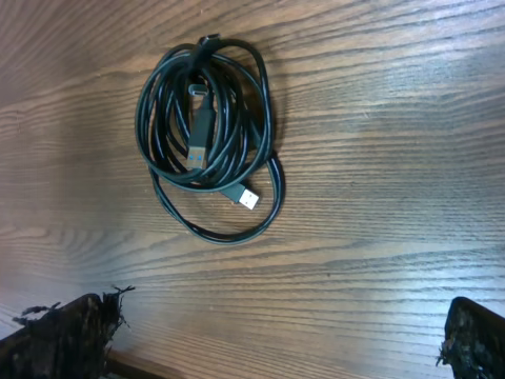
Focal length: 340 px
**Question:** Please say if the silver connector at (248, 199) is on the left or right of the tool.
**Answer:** left

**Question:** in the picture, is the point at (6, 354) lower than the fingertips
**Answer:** yes

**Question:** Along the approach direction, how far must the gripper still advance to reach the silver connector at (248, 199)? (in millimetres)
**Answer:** 166

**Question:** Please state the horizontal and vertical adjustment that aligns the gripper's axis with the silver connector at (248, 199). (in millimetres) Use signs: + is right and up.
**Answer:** -27, -47

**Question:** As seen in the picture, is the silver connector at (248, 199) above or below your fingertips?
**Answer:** above

